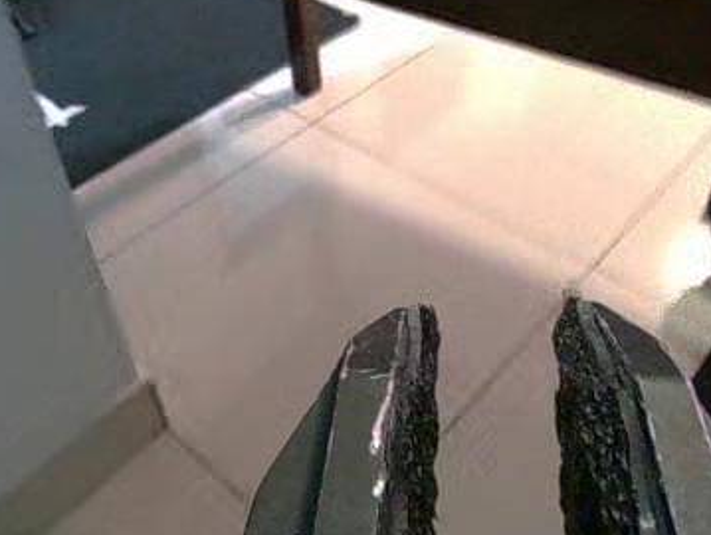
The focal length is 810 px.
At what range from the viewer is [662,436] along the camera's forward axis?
0.080 metres

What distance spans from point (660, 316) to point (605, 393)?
1.175 m

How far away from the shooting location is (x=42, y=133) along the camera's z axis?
0.781 m

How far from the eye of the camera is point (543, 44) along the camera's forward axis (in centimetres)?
37.9

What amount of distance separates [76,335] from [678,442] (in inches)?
35.61

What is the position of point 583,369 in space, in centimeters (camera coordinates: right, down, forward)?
(2.7, 1.2, 9.6)

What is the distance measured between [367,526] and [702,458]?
0.105 feet

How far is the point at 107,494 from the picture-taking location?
101.7cm

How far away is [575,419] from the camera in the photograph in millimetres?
92

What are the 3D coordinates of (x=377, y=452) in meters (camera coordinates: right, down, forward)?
(0.002, 0.018, 0.082)

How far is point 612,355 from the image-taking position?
93 millimetres

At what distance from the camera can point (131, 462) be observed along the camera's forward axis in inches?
41.35

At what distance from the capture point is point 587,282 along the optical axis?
4.101ft

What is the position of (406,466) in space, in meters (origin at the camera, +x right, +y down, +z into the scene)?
(0.005, 0.020, 0.085)

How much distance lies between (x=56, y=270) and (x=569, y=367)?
2.718 ft

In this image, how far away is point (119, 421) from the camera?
40.45 inches
